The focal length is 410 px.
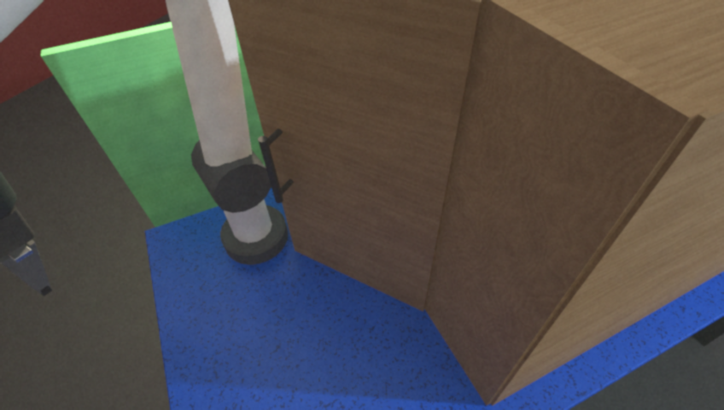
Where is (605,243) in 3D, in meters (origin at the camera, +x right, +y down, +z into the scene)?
(0.161, 0.026, 0.268)

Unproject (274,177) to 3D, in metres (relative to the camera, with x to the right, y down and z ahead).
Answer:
(-0.110, -0.035, 0.509)

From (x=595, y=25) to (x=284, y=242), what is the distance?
56.5 cm

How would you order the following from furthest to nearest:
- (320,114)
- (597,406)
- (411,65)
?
(597,406)
(320,114)
(411,65)

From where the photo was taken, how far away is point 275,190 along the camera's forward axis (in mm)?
526

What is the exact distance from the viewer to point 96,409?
4.298 ft

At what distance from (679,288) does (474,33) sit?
504mm

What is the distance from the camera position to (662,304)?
601 mm

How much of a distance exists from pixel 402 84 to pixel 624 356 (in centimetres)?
51.3

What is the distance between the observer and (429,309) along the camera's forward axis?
0.614 m

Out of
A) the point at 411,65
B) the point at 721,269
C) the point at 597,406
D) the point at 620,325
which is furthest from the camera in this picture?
the point at 597,406

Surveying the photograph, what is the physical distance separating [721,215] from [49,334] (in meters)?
1.900

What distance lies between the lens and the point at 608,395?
129.4 centimetres

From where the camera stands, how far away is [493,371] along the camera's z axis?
1.580 feet

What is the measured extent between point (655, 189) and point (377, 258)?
39.5 centimetres

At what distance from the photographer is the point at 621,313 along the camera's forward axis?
488 mm

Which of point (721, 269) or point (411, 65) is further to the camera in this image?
point (721, 269)

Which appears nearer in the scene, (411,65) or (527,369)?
(411,65)

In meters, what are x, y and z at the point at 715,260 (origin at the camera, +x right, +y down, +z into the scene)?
(0.466, 0.074, 0.536)

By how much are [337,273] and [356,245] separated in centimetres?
11.0

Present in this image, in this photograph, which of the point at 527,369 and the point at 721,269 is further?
the point at 721,269

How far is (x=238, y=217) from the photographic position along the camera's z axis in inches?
24.88

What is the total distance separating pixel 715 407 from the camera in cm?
126.1
